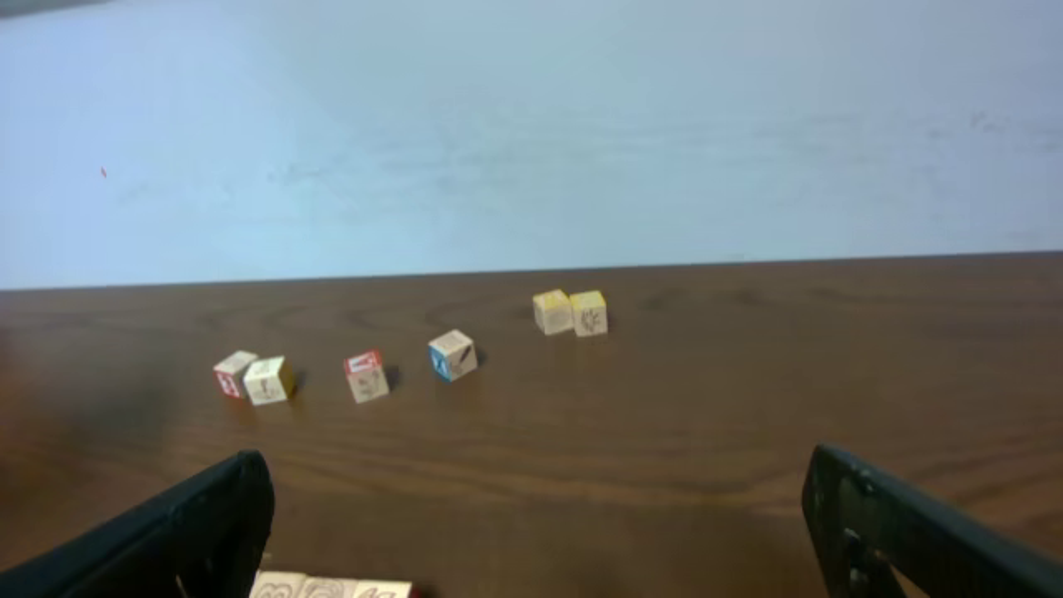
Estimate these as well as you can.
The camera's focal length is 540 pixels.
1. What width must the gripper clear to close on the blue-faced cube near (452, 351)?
3.7 centimeters
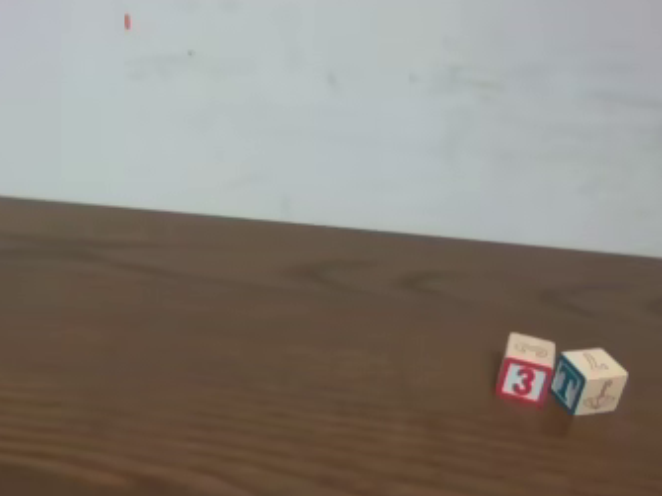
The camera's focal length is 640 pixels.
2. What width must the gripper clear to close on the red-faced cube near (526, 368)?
2.9 centimeters
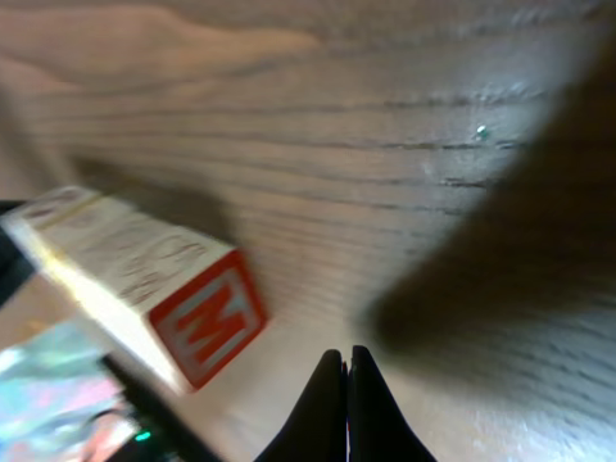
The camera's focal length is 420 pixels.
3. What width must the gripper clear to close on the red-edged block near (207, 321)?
2.7 centimeters
